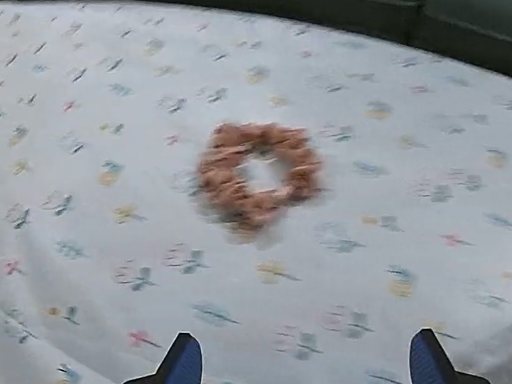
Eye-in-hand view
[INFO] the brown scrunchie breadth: 7.3 cm
